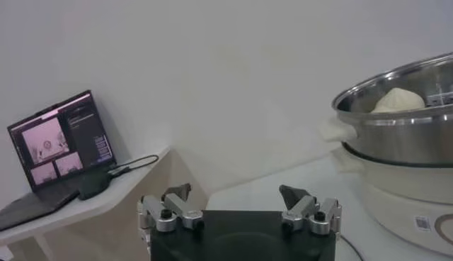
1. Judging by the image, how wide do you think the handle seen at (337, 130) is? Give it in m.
0.056 m.
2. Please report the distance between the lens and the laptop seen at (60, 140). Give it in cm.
75.4 cm.
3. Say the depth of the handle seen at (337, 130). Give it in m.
0.363 m.
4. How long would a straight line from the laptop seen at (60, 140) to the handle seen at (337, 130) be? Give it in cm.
81.8 cm.
